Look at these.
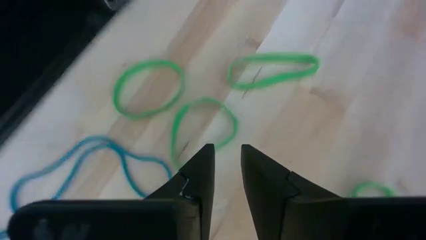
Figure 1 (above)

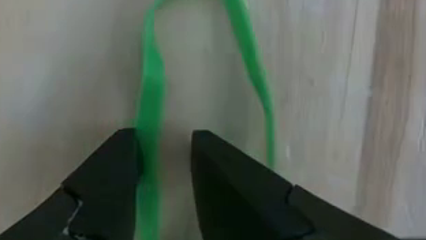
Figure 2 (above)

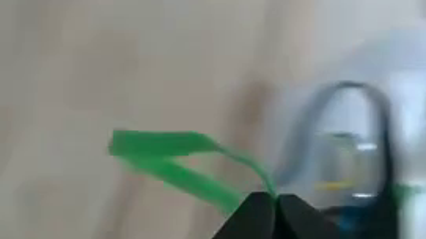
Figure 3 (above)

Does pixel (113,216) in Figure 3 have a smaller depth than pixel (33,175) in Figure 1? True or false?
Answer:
False.
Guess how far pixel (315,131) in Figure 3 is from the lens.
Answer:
30.9 centimeters.
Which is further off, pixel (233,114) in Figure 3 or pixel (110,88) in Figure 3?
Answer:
Pixel (233,114) in Figure 3.
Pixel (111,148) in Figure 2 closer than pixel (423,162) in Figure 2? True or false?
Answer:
True.
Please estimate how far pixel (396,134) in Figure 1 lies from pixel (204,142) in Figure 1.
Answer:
14.9 centimeters.
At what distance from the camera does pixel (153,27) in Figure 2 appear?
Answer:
9.9 centimeters.
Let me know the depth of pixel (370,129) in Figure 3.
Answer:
34.2 centimeters.
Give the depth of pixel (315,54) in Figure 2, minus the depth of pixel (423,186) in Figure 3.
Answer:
-25.6 centimeters.
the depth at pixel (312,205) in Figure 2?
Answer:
7.3 centimeters.
